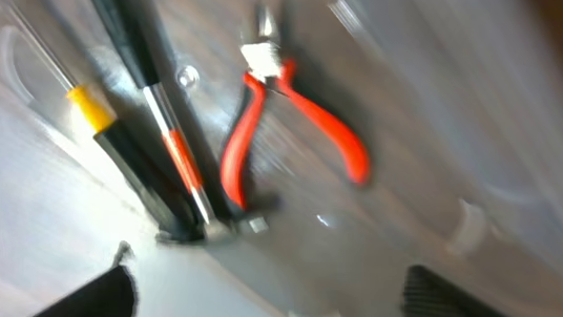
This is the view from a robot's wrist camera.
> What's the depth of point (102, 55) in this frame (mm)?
Roughly 169 mm.
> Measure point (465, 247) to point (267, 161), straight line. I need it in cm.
Around 14.5 cm, point to point.
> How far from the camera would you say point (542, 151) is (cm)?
Approximately 20.1 cm.
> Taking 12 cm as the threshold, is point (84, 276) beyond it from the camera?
Yes.
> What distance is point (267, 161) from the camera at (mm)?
Roughly 196 mm.
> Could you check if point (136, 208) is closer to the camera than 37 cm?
Yes.
